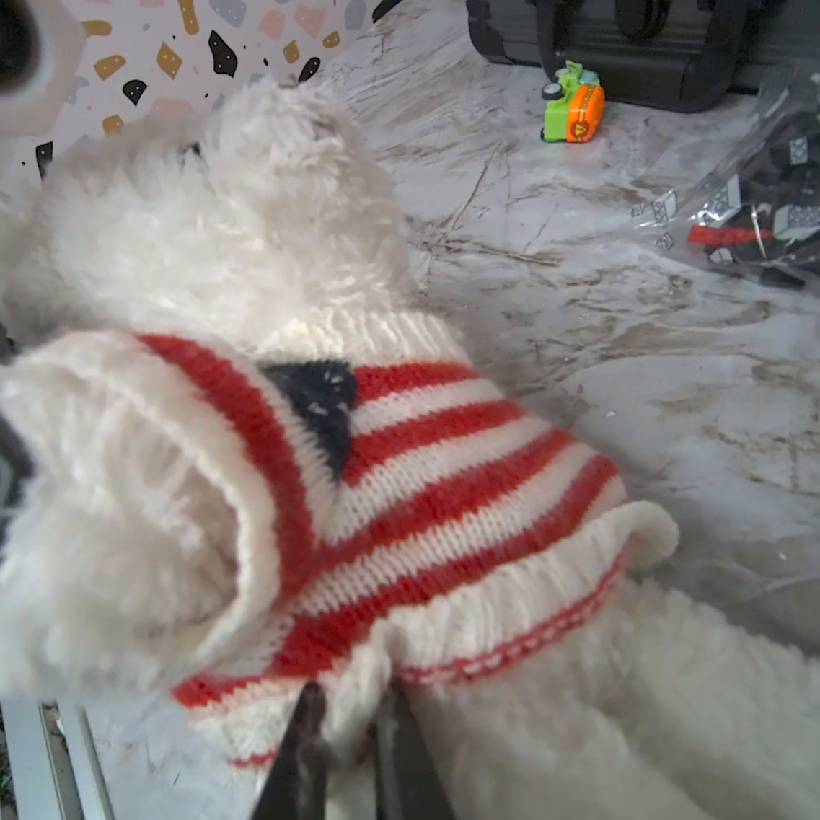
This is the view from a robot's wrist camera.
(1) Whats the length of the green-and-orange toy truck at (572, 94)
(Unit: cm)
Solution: around 5.1 cm
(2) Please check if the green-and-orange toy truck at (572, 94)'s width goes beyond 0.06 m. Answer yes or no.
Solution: no
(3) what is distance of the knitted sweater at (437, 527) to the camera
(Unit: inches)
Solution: around 3.8 in
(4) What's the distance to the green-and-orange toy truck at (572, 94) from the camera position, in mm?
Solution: around 320 mm
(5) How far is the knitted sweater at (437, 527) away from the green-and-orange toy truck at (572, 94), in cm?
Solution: around 34.1 cm
